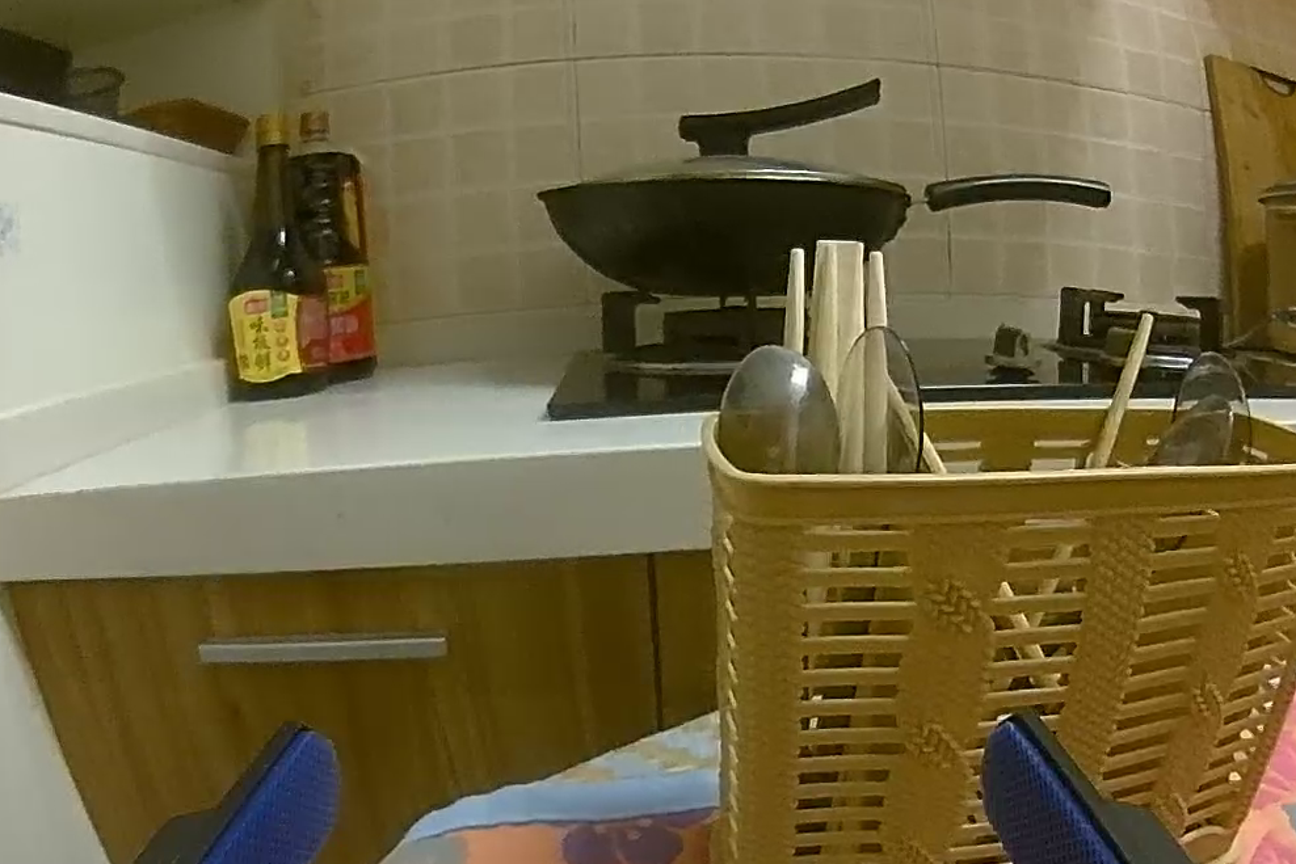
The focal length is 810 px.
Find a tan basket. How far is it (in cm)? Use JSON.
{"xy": [1147, 608], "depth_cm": 17.4}
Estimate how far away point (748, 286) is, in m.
0.62
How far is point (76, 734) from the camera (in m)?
0.40
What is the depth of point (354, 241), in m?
0.79
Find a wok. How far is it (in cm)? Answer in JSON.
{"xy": [710, 224], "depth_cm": 55.5}
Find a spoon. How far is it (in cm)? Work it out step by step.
Pixel: (775, 425)
Opposite edges: (720, 409), (837, 409)
Apparent size = 837 - 720 = 117 px
True size ≈ 3.2 cm
Depth = focal length * true size / apparent size = 810 * 3.2 / 117 = 22.2 cm
